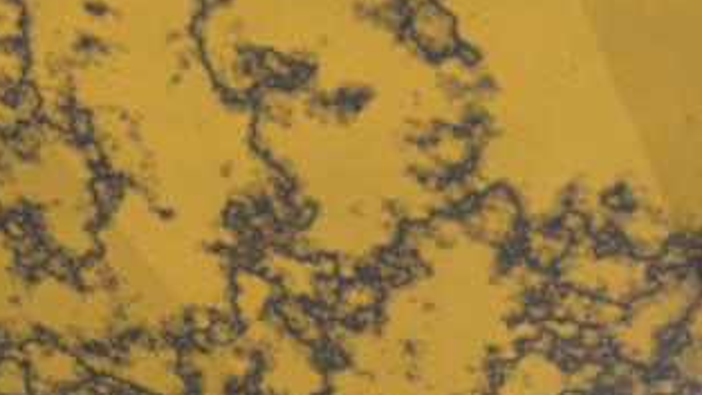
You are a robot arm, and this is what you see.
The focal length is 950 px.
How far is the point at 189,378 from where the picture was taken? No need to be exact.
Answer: 0.27 meters
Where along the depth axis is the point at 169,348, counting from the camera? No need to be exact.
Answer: 0.27 meters
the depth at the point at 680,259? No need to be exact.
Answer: 0.24 meters
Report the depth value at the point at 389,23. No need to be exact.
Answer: 0.21 meters
